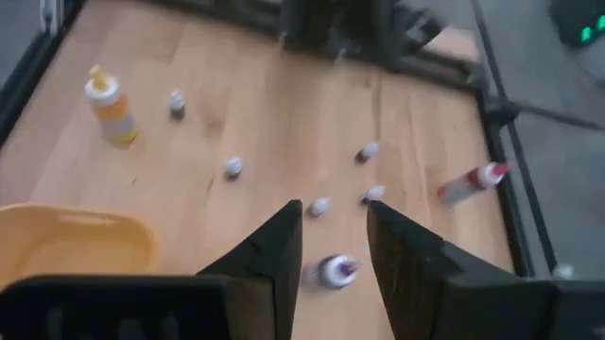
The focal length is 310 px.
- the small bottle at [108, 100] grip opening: 3.3 cm
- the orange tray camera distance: 32.0 cm
